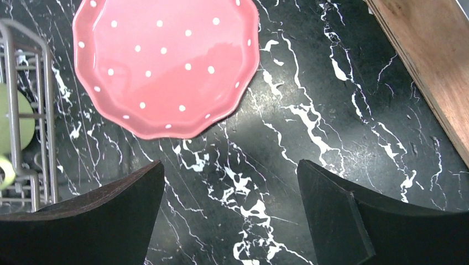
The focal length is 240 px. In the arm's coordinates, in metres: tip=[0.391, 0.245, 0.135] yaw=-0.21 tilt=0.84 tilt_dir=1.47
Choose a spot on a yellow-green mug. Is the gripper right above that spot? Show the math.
Yellow-green mug: at (7, 182)
Where the gripper would land: (239, 146)
Error right in the image ≈ -0.247 m
Error up in the image ≈ -0.035 m
Image right, in the arm's axes = (cos(yaw), sin(yaw)) = (cos(-0.21), sin(-0.21)) = (0.978, -0.208)
Image up, in the arm's axes = (-sin(yaw), cos(yaw)) = (0.208, 0.978)
Move = error right * image right + error up * image up = -0.247 * (0.978, -0.208) + (-0.035) * (0.208, 0.978) = (-0.249, 0.017) m
New position = tip + move = (0.391, 0.245) + (-0.249, 0.017) = (0.142, 0.262) m
Length of the move = sqrt((-0.249)^2 + 0.017^2) = 0.250 m
Lined up (within 0.02 m)? 0.250 >= 0.02, so no
